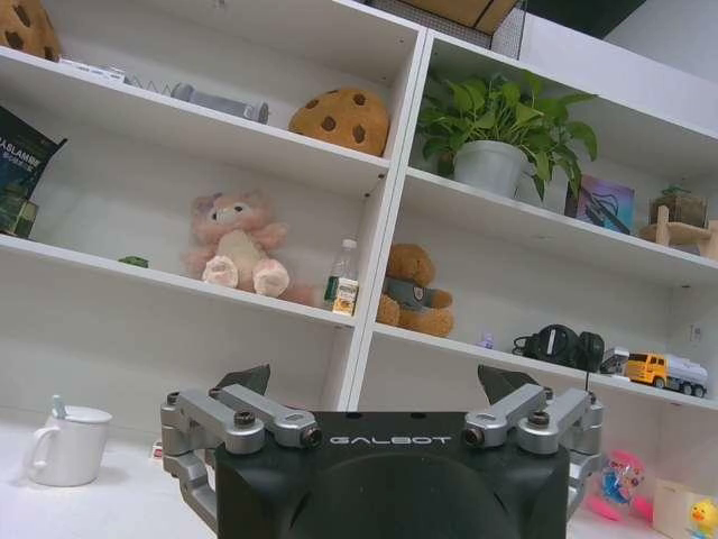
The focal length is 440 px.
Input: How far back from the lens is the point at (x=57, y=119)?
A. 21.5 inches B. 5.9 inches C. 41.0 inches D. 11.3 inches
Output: C. 41.0 inches
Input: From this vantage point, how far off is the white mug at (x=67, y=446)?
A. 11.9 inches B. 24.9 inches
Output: B. 24.9 inches
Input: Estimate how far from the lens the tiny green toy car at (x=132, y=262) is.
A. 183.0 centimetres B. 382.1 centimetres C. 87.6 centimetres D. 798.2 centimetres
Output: C. 87.6 centimetres
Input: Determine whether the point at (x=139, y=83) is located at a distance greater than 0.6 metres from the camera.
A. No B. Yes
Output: B. Yes
